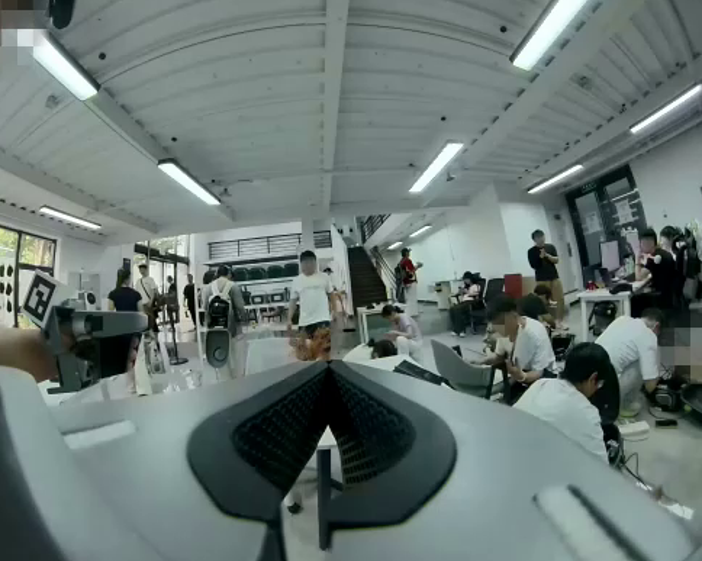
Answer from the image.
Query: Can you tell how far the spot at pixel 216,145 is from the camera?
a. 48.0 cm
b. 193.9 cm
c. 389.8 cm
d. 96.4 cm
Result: b
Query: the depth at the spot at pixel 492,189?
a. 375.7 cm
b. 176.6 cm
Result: a
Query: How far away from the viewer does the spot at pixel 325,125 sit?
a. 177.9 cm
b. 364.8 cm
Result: a
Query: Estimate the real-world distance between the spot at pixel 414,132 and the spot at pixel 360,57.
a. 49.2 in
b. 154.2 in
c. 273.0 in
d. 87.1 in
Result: a
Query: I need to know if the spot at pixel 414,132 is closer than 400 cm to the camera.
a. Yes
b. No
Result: a
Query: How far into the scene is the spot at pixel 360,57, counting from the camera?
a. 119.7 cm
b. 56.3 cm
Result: a
